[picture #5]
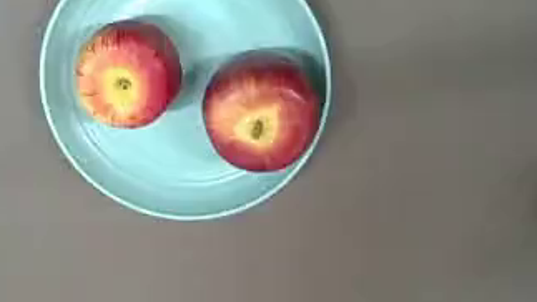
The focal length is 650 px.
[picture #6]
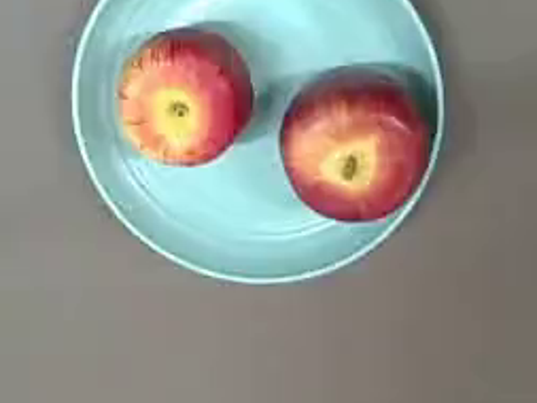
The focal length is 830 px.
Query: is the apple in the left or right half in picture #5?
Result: left
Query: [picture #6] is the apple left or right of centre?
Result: left
